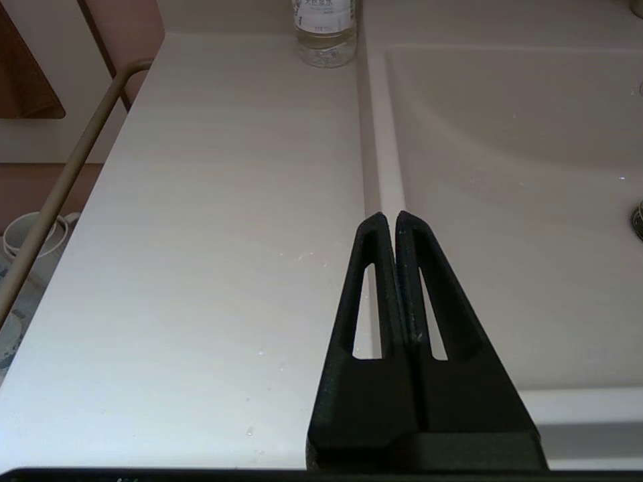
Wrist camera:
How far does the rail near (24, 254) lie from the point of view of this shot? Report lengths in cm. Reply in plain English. It's about 34 cm away.
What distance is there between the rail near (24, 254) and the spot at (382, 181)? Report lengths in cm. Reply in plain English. ~28 cm
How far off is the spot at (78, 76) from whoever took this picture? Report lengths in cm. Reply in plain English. That's 59 cm.
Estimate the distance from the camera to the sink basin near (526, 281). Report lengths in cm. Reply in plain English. It's roughly 37 cm from the lens.
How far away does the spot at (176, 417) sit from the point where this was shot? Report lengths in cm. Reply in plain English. I'd say 24 cm.
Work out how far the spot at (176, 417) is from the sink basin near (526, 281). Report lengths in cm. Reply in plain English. 29 cm
